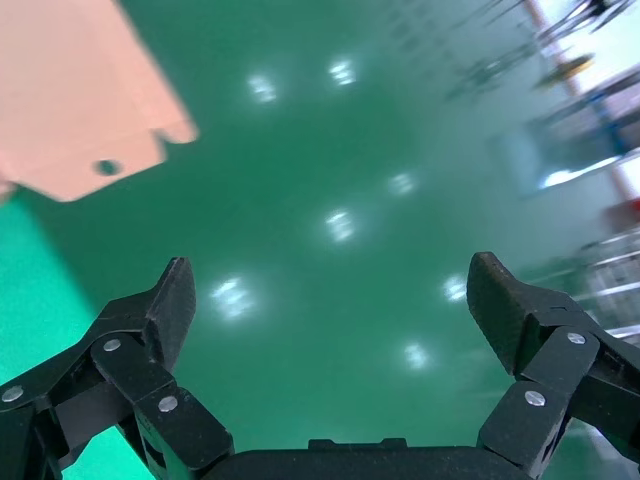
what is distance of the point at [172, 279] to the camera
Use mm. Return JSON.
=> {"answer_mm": 127}
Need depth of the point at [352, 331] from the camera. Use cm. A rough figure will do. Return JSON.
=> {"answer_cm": 63}
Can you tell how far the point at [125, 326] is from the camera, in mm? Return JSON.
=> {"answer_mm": 105}
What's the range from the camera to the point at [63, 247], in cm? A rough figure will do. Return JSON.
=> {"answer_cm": 44}
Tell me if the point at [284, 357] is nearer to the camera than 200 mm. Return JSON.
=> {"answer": false}
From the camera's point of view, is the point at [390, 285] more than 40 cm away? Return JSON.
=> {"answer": true}
